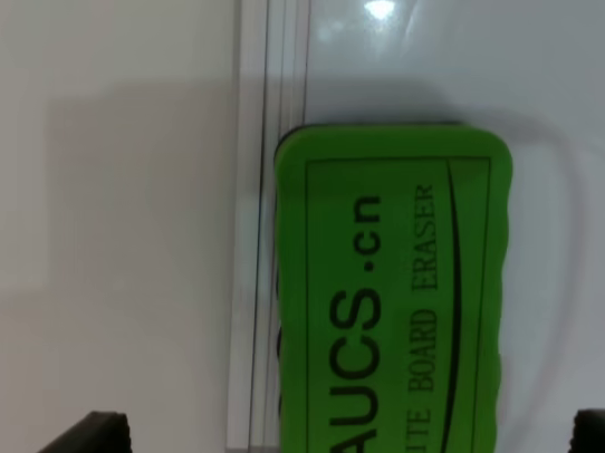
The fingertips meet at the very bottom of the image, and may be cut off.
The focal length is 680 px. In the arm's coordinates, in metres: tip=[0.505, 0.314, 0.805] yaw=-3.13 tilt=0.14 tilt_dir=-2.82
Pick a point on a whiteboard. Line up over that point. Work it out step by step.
Whiteboard: pixel (595, 108)
Going straight down, the gripper lands at: (326, 338)
Gap right in the image ≈ 0.075 m
Gap up in the image ≈ 0.048 m
Image right, in the arm's axes = (cos(yaw), sin(yaw)) = (cos(-3.13), sin(-3.13)) = (-1.000, -0.012)
Image up, in the arm's axes = (-sin(yaw), cos(yaw)) = (0.012, -1.000)
Move = gap right × image right + gap up × image up = 0.075 × (-1.000, -0.012) + 0.048 × (0.012, -1.000) = (-0.074, -0.049) m
Target = tip + move = (0.505, 0.314) + (-0.074, -0.049) = (0.431, 0.265) m
Length of the move = √((-0.074)² + (-0.049)²) = 0.089 m
Lined up to begin with (within 0.02 m)? 0.089 ≥ 0.02, so no
